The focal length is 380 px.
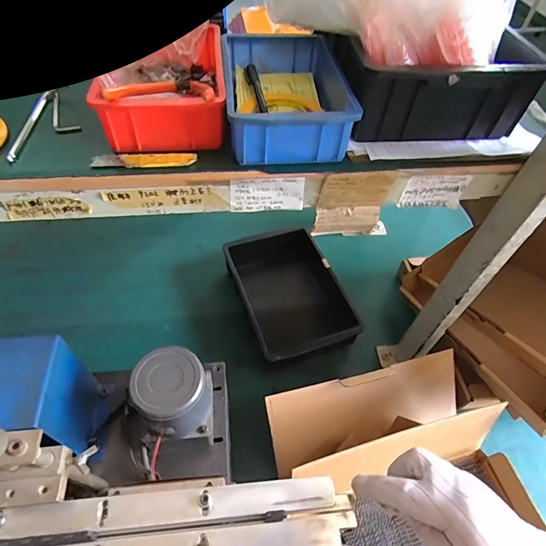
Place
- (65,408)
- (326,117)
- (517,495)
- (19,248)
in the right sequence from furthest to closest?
1. (19,248)
2. (517,495)
3. (65,408)
4. (326,117)

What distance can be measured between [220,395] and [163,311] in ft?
1.190

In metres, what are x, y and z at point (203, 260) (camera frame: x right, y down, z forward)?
(-0.164, -0.029, 0.888)

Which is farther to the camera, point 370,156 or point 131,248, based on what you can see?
point 131,248

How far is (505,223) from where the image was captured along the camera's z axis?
1.535 ft

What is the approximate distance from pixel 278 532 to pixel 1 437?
228mm

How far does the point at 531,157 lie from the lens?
1.394 ft

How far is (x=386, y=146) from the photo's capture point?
42.4 cm

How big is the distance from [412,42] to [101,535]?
522 millimetres

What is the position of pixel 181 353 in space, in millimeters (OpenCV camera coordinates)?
(-99, 87, 408)

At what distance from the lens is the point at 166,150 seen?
41.2cm

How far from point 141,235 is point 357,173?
674 mm

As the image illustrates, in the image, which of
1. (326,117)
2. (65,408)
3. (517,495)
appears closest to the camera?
(326,117)

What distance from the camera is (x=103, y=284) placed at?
34.33 inches

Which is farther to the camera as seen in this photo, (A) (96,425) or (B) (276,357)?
(B) (276,357)

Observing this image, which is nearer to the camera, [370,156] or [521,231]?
[370,156]

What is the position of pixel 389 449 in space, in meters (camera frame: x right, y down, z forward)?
(0.157, 0.237, 0.508)

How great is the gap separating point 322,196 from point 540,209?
0.245 metres

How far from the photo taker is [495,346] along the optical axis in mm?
644

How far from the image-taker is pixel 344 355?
76.5 centimetres

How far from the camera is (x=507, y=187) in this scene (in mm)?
459

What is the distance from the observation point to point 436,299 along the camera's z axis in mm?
628

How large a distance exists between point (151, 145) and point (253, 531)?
1.258 feet
